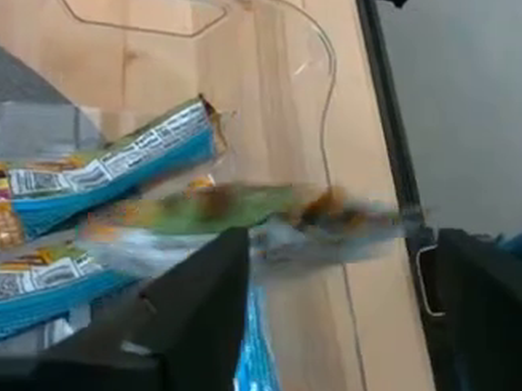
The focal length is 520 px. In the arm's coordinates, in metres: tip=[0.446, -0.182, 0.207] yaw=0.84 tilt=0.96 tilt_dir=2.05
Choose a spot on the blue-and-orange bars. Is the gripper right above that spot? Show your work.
Blue-and-orange bars: at (93, 168)
Going straight down, the gripper lands at: (149, 365)
Error right in the image ≈ -0.046 m
Error up in the image ≈ 0.086 m
Image right, in the arm's axes = (cos(yaw), sin(yaw)) = (cos(0.84), sin(0.84)) = (0.667, 0.745)
Image up, in the arm's axes = (-sin(yaw), cos(yaw)) = (-0.745, 0.667)
Move = error right × image right + error up × image up = -0.046 × (0.667, 0.745) + 0.086 × (-0.745, 0.667) = (-0.095, 0.023) m
Target = tip + move = (0.446, -0.182) + (-0.095, 0.023) = (0.351, -0.159) m
Length of the move = √((-0.095)² + 0.023²) = 0.098 m
Lined up (within 0.02 m)? 0.098 ≥ 0.02, so no
